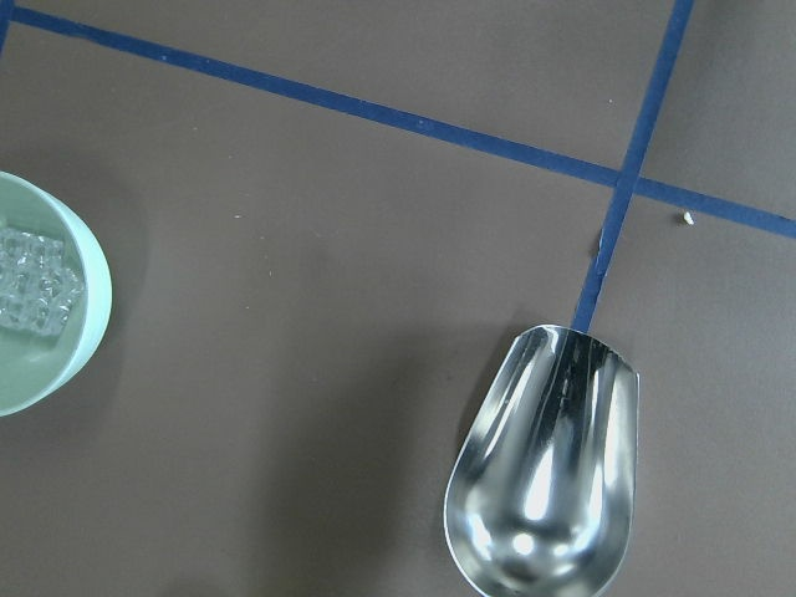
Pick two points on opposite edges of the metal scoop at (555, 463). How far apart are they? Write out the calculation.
Real size ≈ 9.7 cm
Edges: (458, 458), (634, 467)
Size in the image = sqrt((634 - 458)^2 + (467 - 458)^2) = 176 px
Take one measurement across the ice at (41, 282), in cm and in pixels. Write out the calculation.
Real size ≈ 6.2 cm
Edges: (41, 235), (41, 336)
Size in the image = 336 - 235 = 101 px
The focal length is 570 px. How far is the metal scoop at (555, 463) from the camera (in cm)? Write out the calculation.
Distance from the camera = focal length * real size / size in the image = 570 * 9.7 / 176 = 31.4 cm
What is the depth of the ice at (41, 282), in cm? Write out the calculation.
Distance from the camera = focal length * real size / size in the image = 570 * 6.2 / 101 = 35.0 cm
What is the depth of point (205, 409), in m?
0.35
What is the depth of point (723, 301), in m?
0.32
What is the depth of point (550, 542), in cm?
30.8
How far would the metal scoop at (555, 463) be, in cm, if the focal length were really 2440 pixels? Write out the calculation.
Distance from the camera = focal length * real size / size in the image = 2440 * 9.7 / 176 = 134.5 cm
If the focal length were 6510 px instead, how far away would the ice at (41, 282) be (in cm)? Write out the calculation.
Distance from the camera = focal length * real size / size in the image = 6510 * 6.2 / 101 = 399.6 cm
